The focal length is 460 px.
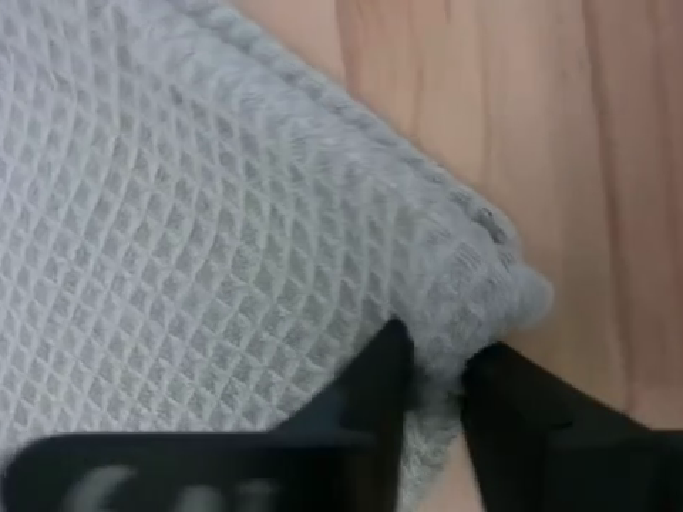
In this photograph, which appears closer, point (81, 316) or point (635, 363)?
point (635, 363)

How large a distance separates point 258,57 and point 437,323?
0.066 metres

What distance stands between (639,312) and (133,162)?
111 millimetres

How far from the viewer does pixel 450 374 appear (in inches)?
3.52

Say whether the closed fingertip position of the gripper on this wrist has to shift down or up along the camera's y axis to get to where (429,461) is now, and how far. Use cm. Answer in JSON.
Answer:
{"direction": "down", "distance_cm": 2.4}

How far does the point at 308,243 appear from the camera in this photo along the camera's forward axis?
0.100m

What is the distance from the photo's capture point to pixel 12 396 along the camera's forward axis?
0.425 feet

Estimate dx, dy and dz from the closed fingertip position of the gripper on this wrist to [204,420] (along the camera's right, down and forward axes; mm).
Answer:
(-53, 19, 5)

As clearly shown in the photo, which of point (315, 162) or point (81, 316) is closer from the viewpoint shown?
point (315, 162)

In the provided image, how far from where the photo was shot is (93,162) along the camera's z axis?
11.4 centimetres

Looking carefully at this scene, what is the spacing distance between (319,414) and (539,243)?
0.051m

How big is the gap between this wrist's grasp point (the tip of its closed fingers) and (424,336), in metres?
0.019

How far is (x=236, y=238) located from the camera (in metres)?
0.105

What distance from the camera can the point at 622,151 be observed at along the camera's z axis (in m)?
0.077

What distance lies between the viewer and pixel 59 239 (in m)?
0.119

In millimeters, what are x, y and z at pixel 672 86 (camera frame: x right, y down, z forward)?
(56, -29, 73)

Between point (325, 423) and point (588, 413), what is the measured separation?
0.116 feet

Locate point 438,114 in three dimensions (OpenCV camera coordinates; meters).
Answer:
(0.019, -0.027, 0.087)

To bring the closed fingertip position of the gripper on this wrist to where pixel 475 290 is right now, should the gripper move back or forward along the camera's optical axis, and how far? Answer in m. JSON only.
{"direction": "back", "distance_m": 0.023}

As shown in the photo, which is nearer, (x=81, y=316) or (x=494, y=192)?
(x=494, y=192)

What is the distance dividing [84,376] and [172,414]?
1.03 inches

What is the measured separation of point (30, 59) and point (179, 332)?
73 millimetres

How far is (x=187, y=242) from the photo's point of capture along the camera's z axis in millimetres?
109

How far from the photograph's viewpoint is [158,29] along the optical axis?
0.103 meters

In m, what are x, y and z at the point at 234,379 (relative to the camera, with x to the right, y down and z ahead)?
(-0.025, 0.029, 0.109)
